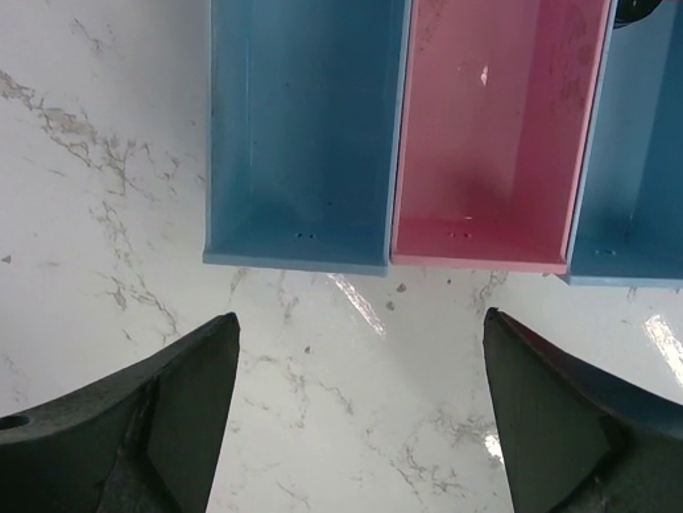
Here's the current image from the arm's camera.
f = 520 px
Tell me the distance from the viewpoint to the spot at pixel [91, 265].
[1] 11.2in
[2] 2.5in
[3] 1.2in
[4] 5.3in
[1] 11.2in
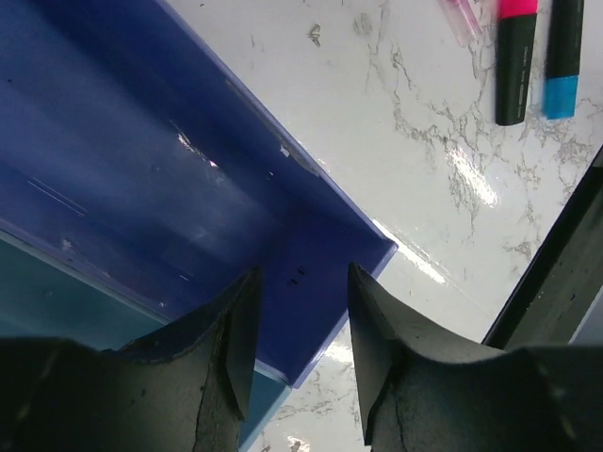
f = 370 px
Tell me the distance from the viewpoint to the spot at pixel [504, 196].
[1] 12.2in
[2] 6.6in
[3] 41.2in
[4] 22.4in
[1] 12.2in
